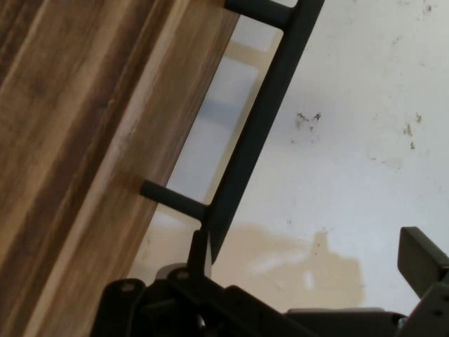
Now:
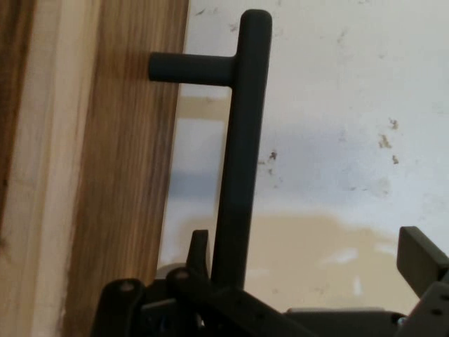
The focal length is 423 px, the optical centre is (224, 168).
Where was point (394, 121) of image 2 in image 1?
[419, 116]
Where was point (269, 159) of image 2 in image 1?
[313, 119]
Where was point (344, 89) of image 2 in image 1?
[388, 81]
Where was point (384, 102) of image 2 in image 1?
[416, 100]
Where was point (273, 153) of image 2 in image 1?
[318, 114]
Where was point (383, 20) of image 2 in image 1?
[432, 37]
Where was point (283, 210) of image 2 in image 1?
[313, 162]
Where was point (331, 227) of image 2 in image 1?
[348, 184]
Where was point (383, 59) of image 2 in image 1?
[424, 66]
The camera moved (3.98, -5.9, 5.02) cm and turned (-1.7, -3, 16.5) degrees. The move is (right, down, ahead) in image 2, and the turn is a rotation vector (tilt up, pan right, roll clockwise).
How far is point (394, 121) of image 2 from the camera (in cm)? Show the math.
In image 1: (419, 116)
Lens distortion: small
Corrected for the turn = (419, 116) rotated by (1.7, 3, -16.5) degrees = (422, 44)
Disparity in y = 44 - 121 = -77 px
Pixels from centre = 44 - 168 = -124 px
Depth = (focal length · move down - pixels from centre · move ahead) / disparity = (423 · (-5.9) - (-124) · 5.02) / (-77) = (-2495.7 - (-622.48)) / (-77) = -1873.22 / (-77) = 24.3 cm
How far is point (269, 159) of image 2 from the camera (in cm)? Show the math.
In image 1: (313, 119)
Lens distortion: small
Corrected for the turn = (313, 119) rotated by (1.7, 3, -16.5) degrees = (317, 79)
Disparity in y = 79 - 159 = -80 px
Pixels from centre = 79 - 168 = -89 px
Depth = (focal length · move down - pixels from centre · move ahead) / disparity = (423 · (-5.9) - (-89) · 5.02) / (-80) = (-2495.7 - (-446.78)) / (-80) = -2048.92 / (-80) = 25.6 cm
